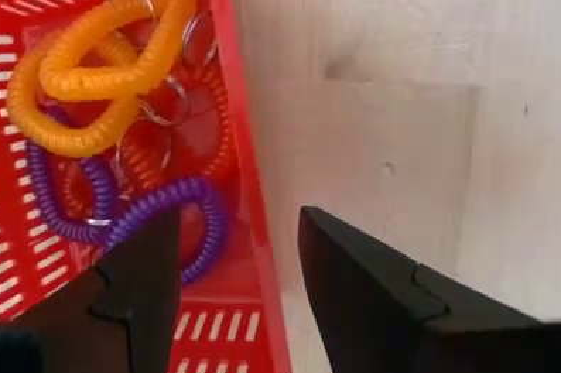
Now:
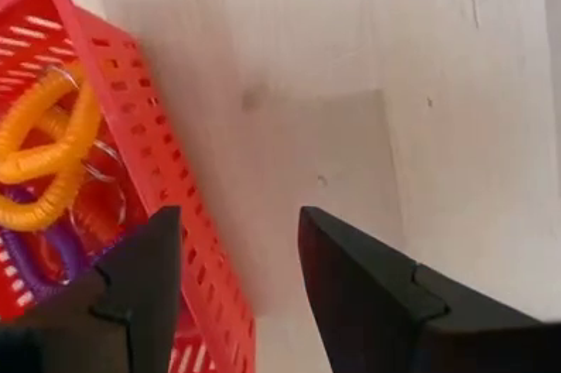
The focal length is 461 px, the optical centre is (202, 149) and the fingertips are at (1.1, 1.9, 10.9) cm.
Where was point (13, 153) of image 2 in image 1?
[75, 68]
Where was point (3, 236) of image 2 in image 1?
[30, 159]
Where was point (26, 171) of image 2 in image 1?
[88, 90]
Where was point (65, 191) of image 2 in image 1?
[117, 123]
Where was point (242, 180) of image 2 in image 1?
[303, 150]
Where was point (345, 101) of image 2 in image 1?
[436, 91]
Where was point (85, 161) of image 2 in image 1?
[142, 97]
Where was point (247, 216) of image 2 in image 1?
[300, 190]
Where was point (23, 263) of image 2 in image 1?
[44, 193]
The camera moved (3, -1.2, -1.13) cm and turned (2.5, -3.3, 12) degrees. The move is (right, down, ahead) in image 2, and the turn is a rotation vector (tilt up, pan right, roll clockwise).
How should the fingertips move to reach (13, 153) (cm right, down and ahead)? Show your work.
Match in image 1: (75, 68)
Lens distortion: small
Corrected for the turn = (75, 68) rotated by (-2.5, 3.3, -12) degrees = (92, 114)
Parallax in x = 92 - 13 = 79 px
Pixels from centre = 92 - 202 = -110 px
Depth = (focal length * move right - pixels from centre * move ahead) / parallax = (461 * 3 - (-110) * (-1.13)) / 79 = (1383 - 124.3) / 79 = 1258.7 / 79 = 15.9 cm
Right of the camera = (x - centre x) * depth / focal length = (13 - 202) * 15.9 / 461 = -6.5 cm
Down from the camera = (y - centre y) * depth / focal length = (153 - 149) * 15.9 / 461 = 0.1 cm
Offset = (right, down, depth) - fingertips = (-6.5, 0.1, 15.9) - (1.1, 1.9, 10.9) = (-7.6, -1.8, 5.0) cm
Between the fingers? no
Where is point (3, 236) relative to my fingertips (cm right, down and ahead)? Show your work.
Match in image 1: (30, 159)
Lens distortion: small
Corrected for the turn = (30, 159) rotated by (-2.5, 3.3, -12) degrees = (67, 211)
Parallax in x = 67 - 3 = 64 px
Pixels from centre = 67 - 202 = -135 px
Depth = (focal length * move right - pixels from centre * move ahead) / parallax = (461 * 3 - (-135) * (-1.13)) / 64 = (1383 - 152.55) / 64 = 1230.45 / 64 = 19.2 cm
Right of the camera = (x - centre x) * depth / focal length = (3 - 202) * 19.2 / 461 = -8.3 cm
Down from the camera = (y - centre y) * depth / focal length = (236 - 149) * 19.2 / 461 = 3.6 cm
Offset = (right, down, depth) - fingertips = (-8.3, 3.6, 19.2) - (1.1, 1.9, 10.9) = (-9.4, 1.7, 8.3) cm
Between the fingers? no
